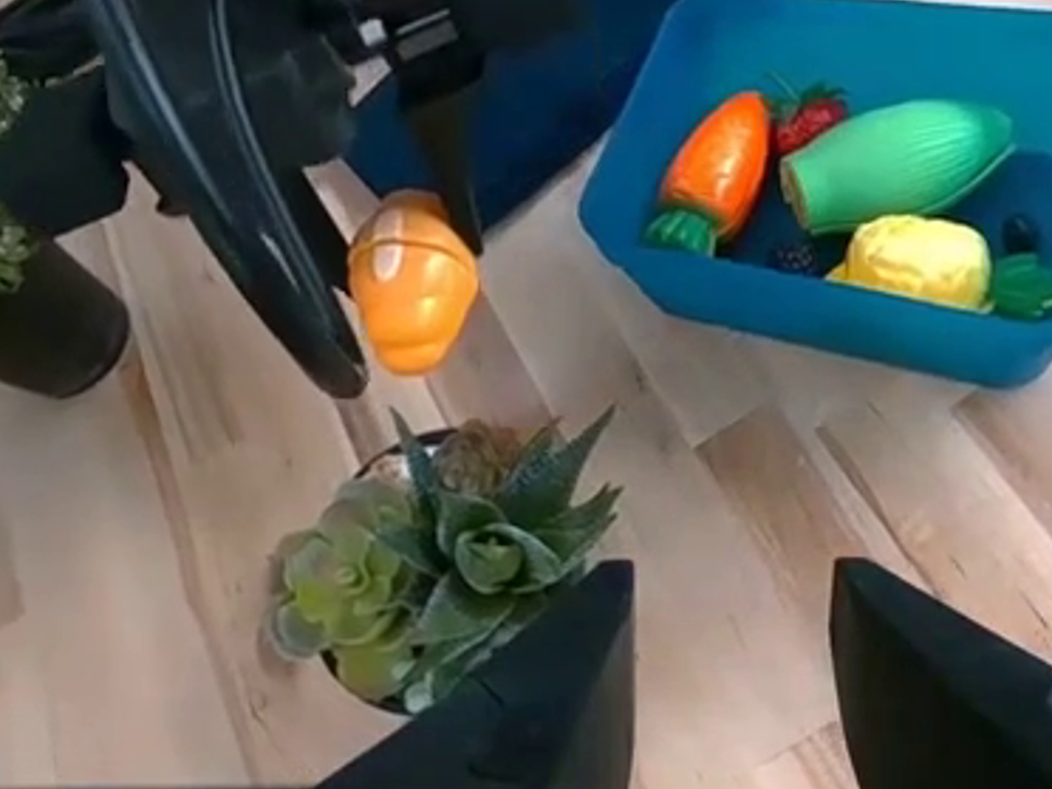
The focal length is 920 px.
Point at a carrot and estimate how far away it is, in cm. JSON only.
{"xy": [716, 168], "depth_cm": 38.2}
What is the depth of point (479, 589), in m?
0.28
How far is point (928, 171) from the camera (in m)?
0.35
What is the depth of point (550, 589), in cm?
29.2
